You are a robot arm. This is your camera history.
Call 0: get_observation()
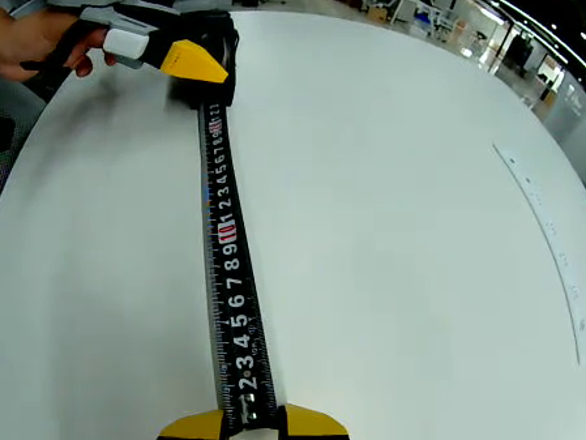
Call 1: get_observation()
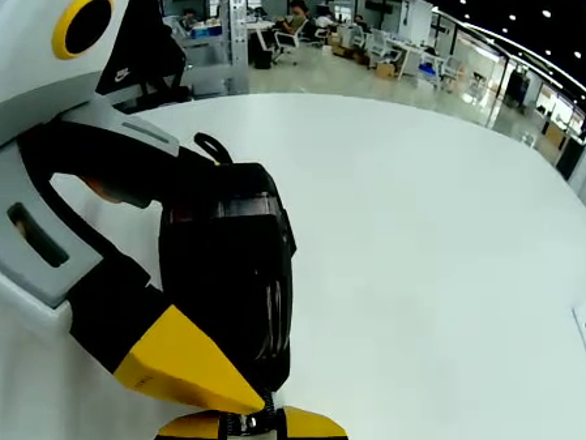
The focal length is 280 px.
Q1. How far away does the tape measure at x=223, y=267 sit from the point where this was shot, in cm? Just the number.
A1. 8.9

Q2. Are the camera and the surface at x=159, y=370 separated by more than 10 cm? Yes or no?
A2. No

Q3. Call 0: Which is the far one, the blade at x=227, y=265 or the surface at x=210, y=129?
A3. surface at x=210, y=129

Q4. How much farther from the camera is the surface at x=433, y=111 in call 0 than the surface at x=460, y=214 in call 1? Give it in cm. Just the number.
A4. 5.2

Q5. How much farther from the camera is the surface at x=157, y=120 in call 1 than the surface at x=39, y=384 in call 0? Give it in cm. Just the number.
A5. 27.8

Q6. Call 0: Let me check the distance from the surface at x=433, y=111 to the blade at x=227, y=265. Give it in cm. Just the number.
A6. 30.1

